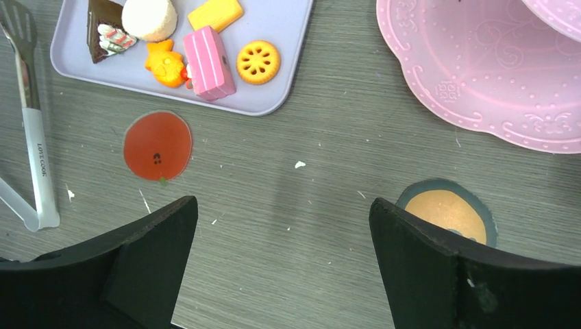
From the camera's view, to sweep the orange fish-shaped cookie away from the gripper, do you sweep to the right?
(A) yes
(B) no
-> (B)
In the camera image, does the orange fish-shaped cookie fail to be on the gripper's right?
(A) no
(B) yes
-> (B)
